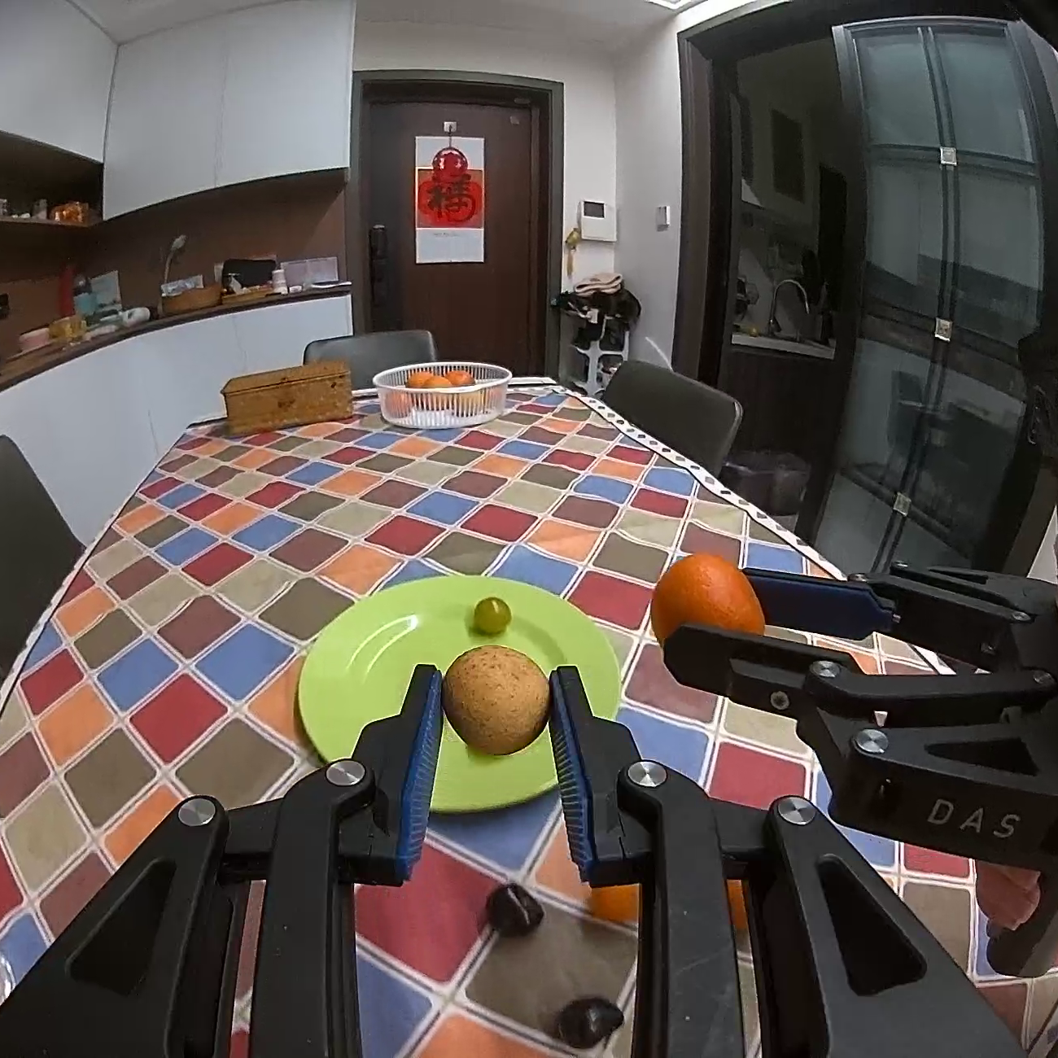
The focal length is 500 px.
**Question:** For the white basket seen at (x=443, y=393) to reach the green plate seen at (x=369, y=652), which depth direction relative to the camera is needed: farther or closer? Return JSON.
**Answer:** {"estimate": "closer"}

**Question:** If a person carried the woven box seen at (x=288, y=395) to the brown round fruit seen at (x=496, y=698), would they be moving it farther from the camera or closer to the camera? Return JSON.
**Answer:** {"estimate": "closer"}

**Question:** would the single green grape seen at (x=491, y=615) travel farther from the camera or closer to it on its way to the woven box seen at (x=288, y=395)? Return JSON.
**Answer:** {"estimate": "farther"}

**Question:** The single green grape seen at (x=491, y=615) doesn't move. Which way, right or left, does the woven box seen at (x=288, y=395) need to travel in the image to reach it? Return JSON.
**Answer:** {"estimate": "right"}

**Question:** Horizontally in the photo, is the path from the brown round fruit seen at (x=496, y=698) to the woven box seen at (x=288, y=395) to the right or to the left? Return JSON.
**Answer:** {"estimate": "left"}

